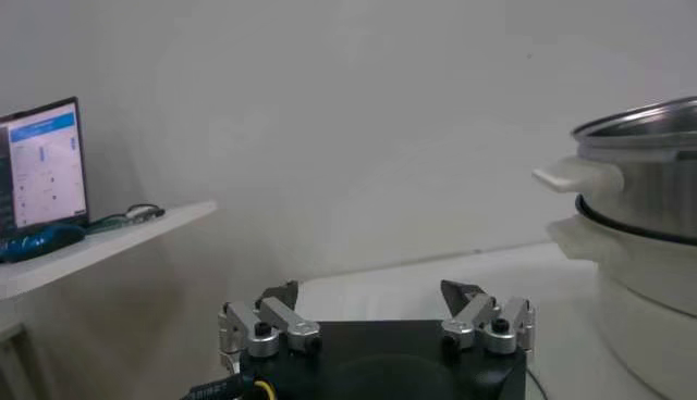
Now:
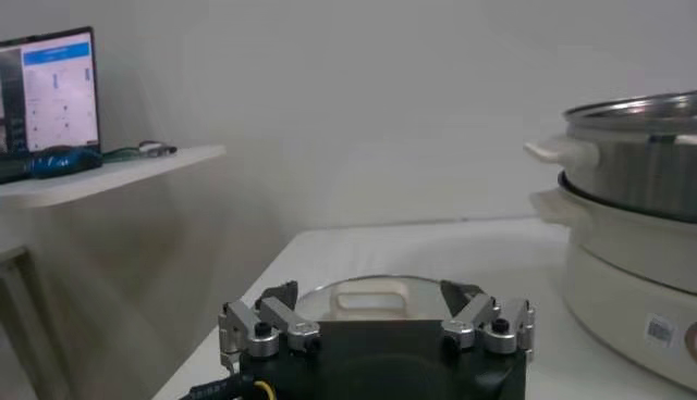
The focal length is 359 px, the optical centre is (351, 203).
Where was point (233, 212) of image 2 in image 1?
[233, 267]
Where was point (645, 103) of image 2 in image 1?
[660, 111]
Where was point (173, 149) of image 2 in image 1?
[160, 212]
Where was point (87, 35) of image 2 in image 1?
[72, 105]
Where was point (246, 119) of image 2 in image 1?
[237, 170]
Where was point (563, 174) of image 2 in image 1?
[581, 200]
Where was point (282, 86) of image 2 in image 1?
[270, 133]
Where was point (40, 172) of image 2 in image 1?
[14, 255]
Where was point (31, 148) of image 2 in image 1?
[19, 224]
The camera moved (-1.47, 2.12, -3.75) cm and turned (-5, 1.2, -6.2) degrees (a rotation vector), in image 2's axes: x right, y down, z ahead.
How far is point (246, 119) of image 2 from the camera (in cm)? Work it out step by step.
Same point in image 1: (237, 170)
Lens distortion: small
With the camera's turn undone = (237, 170) rotated by (5, -1.2, 6.2) degrees = (233, 125)
Shift in x = 233 - 246 = -13 px
Pixels from centre = 233 - 351 = -118 px
Depth = (focal length * move right - pixels from centre * move ahead) / shift = (359 * (-1.47) - (-118) * (-3.75)) / (-13) = (-527.73 - 442.5) / (-13) = -970.23 / (-13) = 74.6 cm
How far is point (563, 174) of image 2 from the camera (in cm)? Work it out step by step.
Same point in image 1: (581, 200)
Lens distortion: small
With the camera's turn undone = (581, 200) rotated by (5, -1.2, 6.2) degrees = (572, 193)
Shift in y = 193 - 174 = 19 px
Pixels from centre = 193 - 203 = -10 px
Depth = (focal length * move down - pixels from centre * move ahead) / shift = (359 * 2.12 - (-10) * (-3.75)) / 19 = (761.08 - 37.5) / 19 = 723.58 / 19 = 38.1 cm
